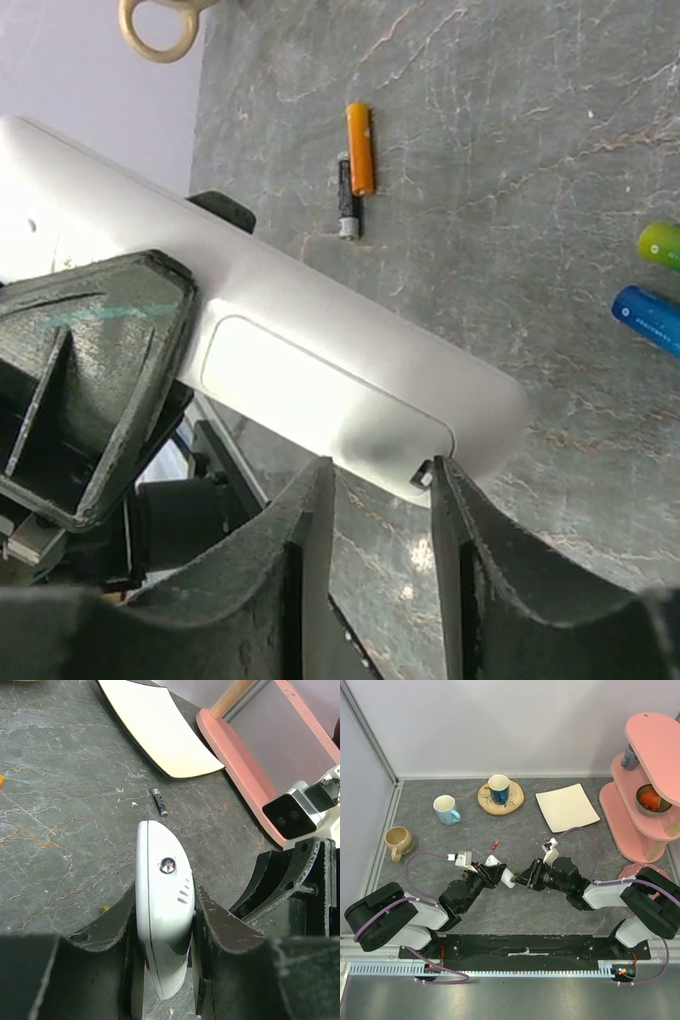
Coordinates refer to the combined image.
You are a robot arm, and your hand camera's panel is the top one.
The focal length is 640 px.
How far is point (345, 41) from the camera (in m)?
0.324
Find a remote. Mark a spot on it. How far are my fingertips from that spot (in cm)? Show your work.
Where the fingertips would meet: pixel (378, 470), depth ≈ 14.9 cm
Remote: pixel (261, 318), depth ≈ 13.8 cm
Forward = object depth - fingertip depth = 13.8 - 14.9 = -1.1 cm
Right of the fingertips ≈ -2.5 cm
Down from the fingertips ≈ -3.4 cm
Distance = sqrt(forward^2 + right^2 + down^2) = sqrt((-1.1)^2 + (-2.5)^2 + (-3.4)^2) = 4.4 cm
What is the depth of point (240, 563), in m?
0.086
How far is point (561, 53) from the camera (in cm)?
20.0
